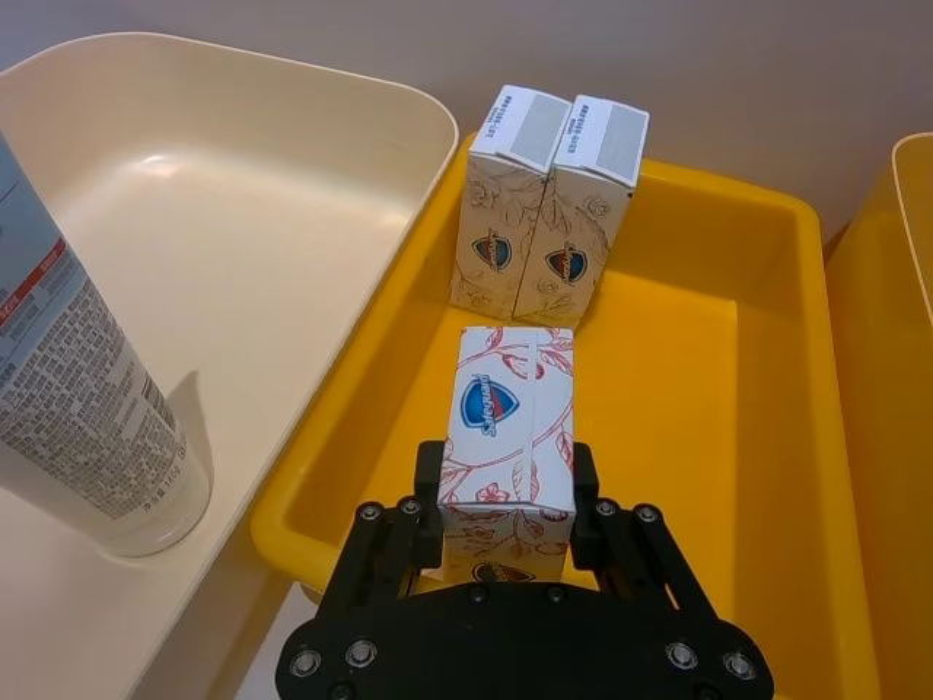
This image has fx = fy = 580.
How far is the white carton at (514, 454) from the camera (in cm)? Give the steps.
Physical size: about 3.4 cm
Edges: (443, 455), (571, 454)
Size in pixels = sqrt((571 - 443)^2 + (455 - 454)^2) = 128 px
Distance = focal length * physical size / size in pixels = 580 * 3.4 / 128 = 15.4 cm
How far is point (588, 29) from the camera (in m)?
0.266
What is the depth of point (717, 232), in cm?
30.6
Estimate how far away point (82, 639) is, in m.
0.210
